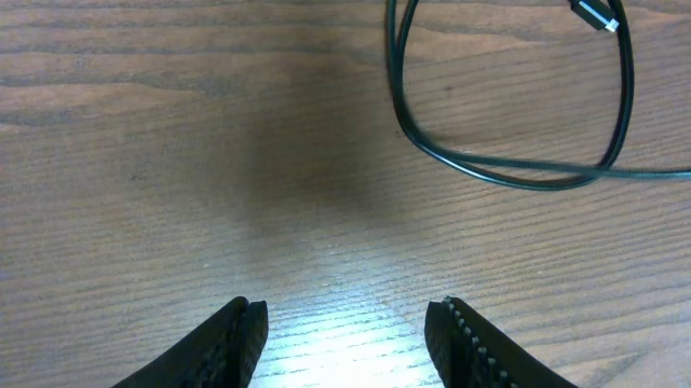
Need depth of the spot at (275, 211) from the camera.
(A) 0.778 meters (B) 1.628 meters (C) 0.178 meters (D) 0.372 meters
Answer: (C) 0.178 meters
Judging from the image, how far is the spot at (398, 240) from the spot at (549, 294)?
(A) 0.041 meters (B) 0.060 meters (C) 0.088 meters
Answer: (C) 0.088 meters
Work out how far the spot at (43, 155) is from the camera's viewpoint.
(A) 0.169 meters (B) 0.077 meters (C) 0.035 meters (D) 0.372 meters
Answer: (A) 0.169 meters
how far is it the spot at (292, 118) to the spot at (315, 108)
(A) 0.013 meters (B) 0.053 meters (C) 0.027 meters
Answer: (A) 0.013 meters
